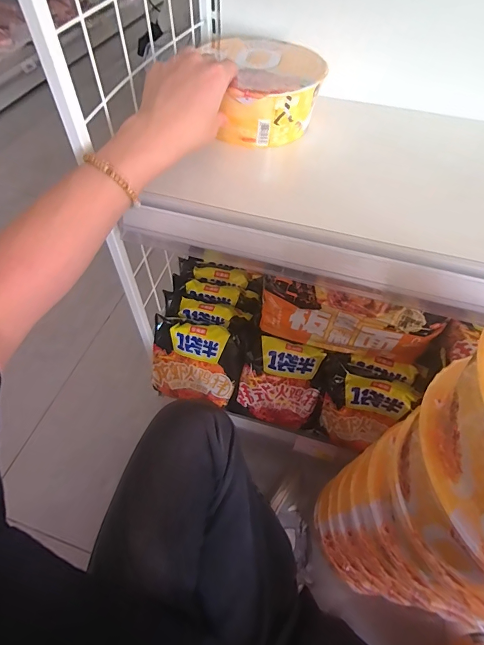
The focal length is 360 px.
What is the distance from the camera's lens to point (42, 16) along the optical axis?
25.2 cm

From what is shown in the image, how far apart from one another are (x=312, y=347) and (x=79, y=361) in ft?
1.825

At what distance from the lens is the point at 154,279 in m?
0.543

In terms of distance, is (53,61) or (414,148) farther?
(414,148)

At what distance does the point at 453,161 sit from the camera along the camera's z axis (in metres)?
0.517

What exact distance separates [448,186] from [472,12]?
20.1 centimetres

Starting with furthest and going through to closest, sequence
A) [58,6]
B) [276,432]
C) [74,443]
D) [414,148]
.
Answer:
[58,6] > [74,443] > [276,432] > [414,148]

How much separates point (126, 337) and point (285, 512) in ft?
1.735

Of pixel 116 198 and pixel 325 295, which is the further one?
pixel 325 295

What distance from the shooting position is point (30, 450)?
0.721 meters

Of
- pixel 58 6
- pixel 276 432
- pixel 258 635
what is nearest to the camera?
pixel 258 635

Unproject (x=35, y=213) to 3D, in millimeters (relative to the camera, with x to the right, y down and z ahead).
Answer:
(-168, -88, 295)

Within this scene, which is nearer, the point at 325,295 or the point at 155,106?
the point at 155,106

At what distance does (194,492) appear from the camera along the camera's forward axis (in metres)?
0.438

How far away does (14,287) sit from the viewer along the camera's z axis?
280 millimetres

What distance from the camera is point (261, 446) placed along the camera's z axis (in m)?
0.665

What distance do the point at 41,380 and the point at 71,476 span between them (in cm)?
21.3

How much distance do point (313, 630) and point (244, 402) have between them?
316mm

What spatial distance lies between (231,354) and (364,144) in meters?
0.364

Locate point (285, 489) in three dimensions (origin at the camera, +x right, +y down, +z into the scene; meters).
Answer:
(0.071, 0.275, 0.598)

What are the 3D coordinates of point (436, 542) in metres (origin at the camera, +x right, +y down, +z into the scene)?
(0.126, 0.143, 0.235)

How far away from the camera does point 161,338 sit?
1.942 feet

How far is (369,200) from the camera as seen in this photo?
1.850 feet
